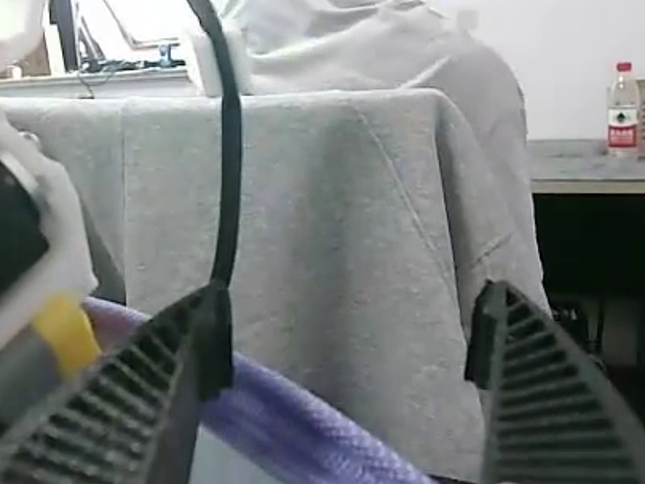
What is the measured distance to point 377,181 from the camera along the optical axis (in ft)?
1.81

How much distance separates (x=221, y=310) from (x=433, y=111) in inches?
17.35

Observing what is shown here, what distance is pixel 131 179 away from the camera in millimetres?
606

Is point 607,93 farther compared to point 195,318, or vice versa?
point 607,93

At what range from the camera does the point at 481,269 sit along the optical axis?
56.8 cm

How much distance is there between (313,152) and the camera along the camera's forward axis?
0.55m

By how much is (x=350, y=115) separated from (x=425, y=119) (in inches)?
2.24

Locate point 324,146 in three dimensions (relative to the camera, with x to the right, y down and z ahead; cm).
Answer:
(0.2, -7.4, 55.2)

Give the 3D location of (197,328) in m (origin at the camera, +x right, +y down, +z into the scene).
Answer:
(-0.020, 0.014, 0.116)

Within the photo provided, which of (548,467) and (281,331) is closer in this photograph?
(548,467)

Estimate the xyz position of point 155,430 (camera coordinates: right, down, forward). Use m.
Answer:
(-0.022, 0.024, 0.095)

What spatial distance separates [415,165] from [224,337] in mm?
431

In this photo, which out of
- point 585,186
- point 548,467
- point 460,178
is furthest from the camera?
point 585,186

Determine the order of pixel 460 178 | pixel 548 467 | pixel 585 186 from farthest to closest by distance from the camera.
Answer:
pixel 585 186 → pixel 460 178 → pixel 548 467

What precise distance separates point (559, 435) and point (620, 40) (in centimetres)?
164.5

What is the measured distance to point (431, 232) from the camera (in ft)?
1.80

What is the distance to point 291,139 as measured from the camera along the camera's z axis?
21.84 inches

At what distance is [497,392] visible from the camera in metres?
0.10

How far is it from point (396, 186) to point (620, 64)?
1208 millimetres

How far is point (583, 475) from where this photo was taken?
85 mm

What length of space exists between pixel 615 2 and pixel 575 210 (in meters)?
0.46

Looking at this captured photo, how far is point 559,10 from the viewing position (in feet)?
5.21

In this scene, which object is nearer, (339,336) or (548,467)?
(548,467)
